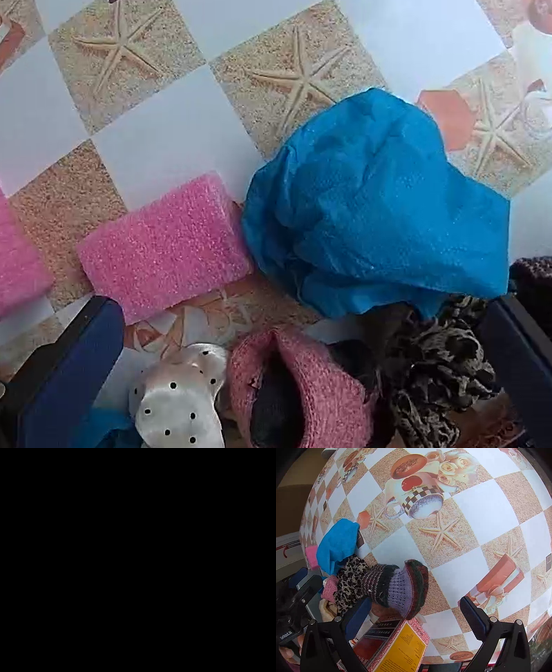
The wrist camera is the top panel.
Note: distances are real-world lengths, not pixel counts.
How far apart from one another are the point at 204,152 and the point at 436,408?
0.463ft

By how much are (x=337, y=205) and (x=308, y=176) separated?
0.67 inches

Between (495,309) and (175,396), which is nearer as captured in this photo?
(495,309)

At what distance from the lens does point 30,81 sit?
0.182 metres

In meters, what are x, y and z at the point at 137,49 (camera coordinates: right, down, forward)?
(-0.066, -0.080, 0.180)

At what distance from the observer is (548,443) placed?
6.8 centimetres

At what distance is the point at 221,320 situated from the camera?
19.1cm

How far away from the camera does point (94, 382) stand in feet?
0.318

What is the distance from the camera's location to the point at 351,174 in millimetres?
127

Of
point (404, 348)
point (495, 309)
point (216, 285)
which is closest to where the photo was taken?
point (495, 309)

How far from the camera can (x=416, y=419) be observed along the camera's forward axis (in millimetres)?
129

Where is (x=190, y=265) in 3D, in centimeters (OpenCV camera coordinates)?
(-3.4, 1.7, 16.9)

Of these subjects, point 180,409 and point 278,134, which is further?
point 278,134

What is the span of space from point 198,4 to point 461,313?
0.174 m

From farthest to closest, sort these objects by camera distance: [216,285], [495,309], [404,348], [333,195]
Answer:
[216,285]
[404,348]
[333,195]
[495,309]

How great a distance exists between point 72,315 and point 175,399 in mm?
78

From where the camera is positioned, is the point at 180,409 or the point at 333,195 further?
the point at 180,409

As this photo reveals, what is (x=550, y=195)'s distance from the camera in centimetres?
18.0

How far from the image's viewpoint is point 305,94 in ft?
0.590

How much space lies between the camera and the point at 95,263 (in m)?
0.170

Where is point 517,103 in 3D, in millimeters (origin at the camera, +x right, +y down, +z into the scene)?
(117, -56, 176)

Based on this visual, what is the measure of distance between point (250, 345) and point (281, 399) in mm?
37
